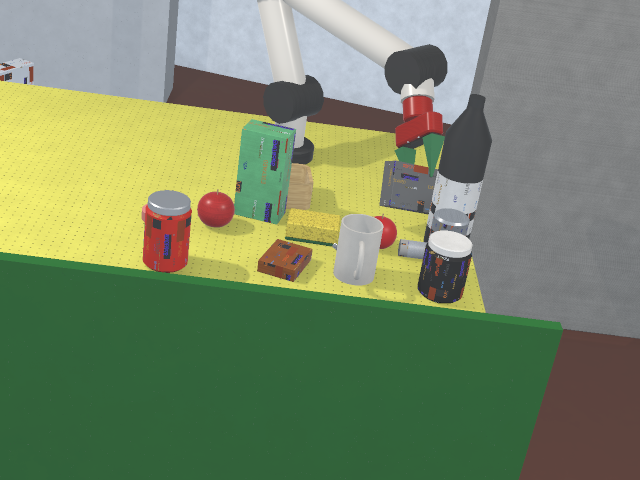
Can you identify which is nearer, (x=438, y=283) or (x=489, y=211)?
(x=438, y=283)

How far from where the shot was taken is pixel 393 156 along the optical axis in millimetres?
2330

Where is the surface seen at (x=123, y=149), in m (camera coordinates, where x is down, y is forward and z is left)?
(-0.198, 2.160, 0.429)

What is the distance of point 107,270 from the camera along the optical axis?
1.303 meters

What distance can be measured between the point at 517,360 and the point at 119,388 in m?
0.553

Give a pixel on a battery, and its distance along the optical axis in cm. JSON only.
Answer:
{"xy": [411, 249], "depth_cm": 187.7}

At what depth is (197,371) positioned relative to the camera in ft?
4.488

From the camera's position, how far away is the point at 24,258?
51.24 inches

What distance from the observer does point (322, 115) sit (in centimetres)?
483.3

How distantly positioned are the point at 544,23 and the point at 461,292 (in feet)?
4.507

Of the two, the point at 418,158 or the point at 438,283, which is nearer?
the point at 438,283

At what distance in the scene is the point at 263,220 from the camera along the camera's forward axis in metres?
1.946

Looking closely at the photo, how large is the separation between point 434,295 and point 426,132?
1.289ft

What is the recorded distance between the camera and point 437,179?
1893 mm

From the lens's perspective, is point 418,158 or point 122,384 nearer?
point 122,384

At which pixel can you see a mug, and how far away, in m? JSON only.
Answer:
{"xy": [358, 249], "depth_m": 1.743}

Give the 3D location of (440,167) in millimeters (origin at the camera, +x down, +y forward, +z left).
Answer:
(-138, 1879, -229)

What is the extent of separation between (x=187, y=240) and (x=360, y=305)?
503 millimetres

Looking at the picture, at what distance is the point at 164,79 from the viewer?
453.8cm
